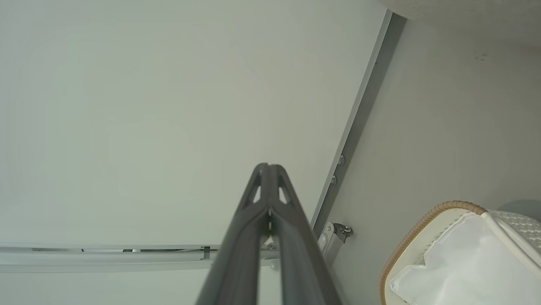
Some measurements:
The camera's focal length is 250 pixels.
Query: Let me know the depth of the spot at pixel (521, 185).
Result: Around 39.9 cm.
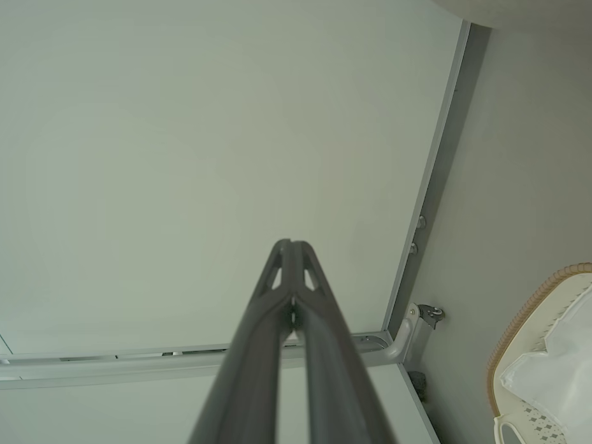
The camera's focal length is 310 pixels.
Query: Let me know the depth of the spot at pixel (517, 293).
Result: Around 59.2 cm.
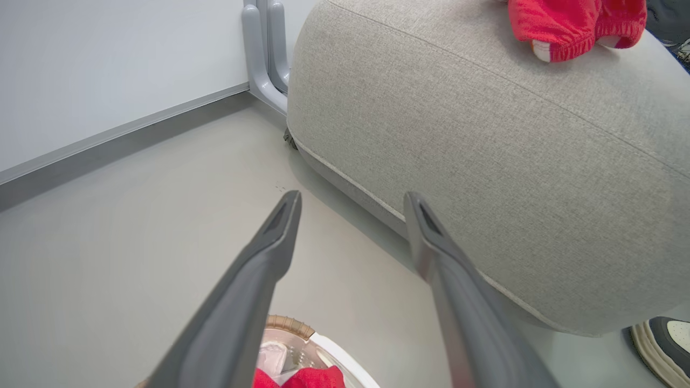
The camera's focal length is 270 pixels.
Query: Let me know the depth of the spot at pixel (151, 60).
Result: Around 42.7 cm.
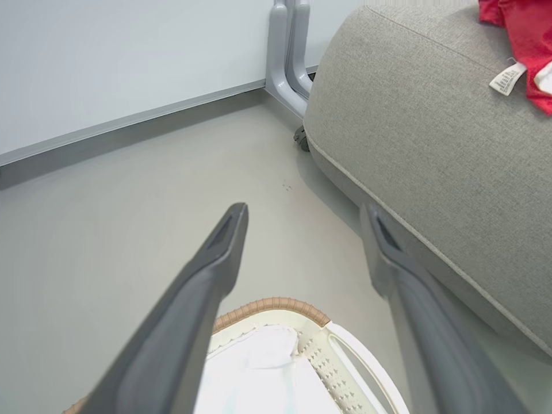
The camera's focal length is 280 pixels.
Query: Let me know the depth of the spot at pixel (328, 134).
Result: Around 43.5 cm.
